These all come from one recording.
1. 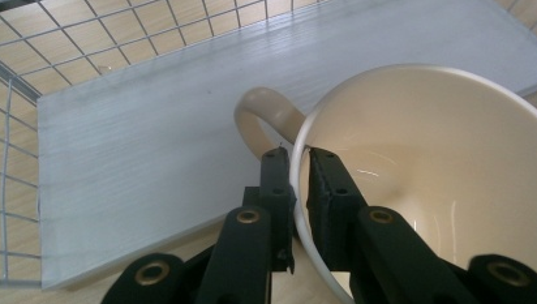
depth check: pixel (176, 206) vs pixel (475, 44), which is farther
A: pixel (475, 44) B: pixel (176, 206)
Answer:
A
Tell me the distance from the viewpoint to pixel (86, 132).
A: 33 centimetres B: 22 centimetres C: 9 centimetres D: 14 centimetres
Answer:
B
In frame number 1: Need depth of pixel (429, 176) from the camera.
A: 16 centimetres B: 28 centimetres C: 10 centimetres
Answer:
A
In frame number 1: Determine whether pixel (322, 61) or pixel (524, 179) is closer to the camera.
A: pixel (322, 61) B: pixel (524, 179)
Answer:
B
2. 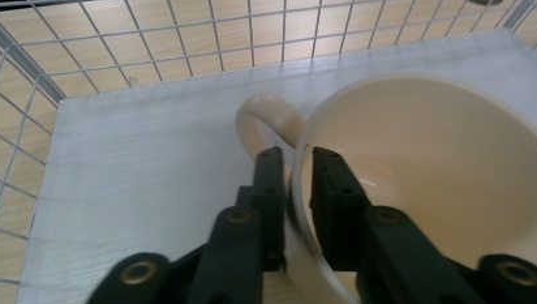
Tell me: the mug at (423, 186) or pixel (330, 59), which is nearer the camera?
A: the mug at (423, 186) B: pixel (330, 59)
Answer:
A
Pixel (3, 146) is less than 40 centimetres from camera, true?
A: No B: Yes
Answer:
B
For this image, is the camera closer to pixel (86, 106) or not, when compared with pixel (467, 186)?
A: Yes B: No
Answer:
B
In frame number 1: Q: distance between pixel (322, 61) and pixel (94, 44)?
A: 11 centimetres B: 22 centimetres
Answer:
B
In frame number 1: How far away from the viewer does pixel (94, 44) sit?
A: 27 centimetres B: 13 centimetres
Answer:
A
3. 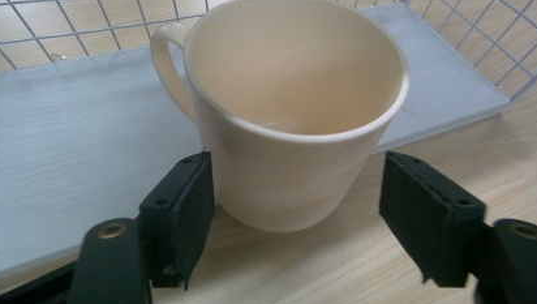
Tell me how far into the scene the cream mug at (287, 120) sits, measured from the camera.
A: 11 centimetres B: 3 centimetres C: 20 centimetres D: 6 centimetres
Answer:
C
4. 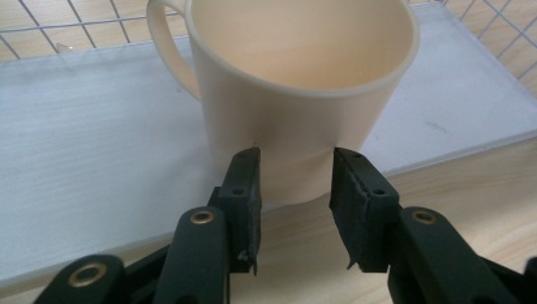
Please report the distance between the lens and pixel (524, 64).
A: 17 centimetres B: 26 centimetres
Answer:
B
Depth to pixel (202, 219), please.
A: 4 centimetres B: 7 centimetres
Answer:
B
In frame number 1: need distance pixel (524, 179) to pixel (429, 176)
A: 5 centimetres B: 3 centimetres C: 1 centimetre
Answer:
A
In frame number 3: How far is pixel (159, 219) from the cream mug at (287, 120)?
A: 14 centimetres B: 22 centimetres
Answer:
A
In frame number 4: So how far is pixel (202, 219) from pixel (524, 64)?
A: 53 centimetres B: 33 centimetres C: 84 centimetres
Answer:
B
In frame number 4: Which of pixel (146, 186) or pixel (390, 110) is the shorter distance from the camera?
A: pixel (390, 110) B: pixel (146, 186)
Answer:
B
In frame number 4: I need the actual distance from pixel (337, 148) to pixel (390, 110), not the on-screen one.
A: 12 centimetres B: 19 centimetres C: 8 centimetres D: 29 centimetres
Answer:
A
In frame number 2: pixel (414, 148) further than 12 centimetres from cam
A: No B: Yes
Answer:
B
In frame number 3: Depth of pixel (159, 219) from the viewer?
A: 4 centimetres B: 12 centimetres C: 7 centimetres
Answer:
C
